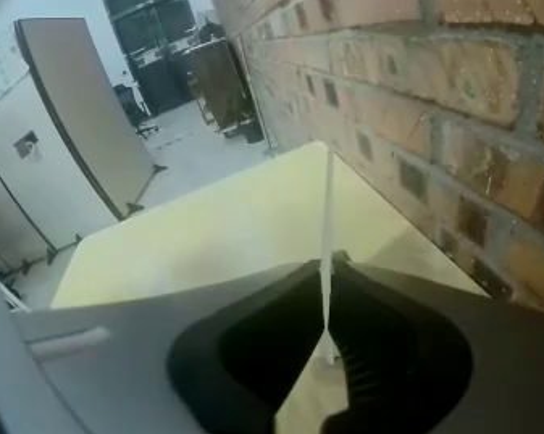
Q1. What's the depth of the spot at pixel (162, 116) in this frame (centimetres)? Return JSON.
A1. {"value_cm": 489}

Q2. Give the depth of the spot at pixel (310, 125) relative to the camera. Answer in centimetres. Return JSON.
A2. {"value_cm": 53}

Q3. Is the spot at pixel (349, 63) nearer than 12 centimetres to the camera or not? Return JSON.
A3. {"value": false}

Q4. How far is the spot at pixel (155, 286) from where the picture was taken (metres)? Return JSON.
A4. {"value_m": 0.37}

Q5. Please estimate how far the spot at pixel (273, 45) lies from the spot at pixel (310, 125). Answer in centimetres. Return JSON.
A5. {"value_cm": 24}

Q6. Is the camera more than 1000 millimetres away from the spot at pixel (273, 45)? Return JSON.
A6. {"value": false}

